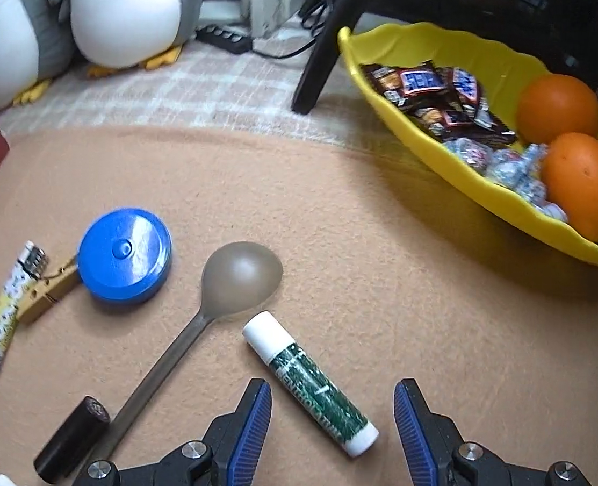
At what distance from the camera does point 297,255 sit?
164 mm

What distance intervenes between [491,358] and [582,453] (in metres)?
0.095

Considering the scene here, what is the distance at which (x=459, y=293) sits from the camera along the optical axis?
15.7 centimetres

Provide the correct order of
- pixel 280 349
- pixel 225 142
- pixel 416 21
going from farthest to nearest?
1. pixel 416 21
2. pixel 225 142
3. pixel 280 349

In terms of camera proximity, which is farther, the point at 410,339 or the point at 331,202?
the point at 331,202

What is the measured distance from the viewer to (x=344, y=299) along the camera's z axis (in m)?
0.154

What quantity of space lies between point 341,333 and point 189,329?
0.229ft

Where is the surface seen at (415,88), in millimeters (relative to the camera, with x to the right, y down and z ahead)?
(72, -105, 193)

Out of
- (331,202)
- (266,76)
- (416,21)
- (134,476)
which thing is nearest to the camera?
(134,476)

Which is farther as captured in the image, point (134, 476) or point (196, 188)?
point (196, 188)

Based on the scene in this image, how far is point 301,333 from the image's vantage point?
0.476 ft

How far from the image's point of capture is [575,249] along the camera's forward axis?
12.8 cm

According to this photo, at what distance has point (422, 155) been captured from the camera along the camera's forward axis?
0.516 ft

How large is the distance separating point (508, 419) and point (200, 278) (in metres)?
0.171

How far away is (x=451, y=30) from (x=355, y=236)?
0.685ft

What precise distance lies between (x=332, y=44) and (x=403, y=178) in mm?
99

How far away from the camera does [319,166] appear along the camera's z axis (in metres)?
0.194

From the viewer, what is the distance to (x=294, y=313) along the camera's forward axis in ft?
0.491

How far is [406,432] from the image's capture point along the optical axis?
3.49 inches

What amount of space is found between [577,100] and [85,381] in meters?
0.358

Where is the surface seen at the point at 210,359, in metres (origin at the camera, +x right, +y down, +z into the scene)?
(-0.041, 0.051, 0.138)

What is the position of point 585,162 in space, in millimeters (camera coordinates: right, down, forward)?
(169, -60, 142)

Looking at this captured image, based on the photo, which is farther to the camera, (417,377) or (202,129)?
(202,129)
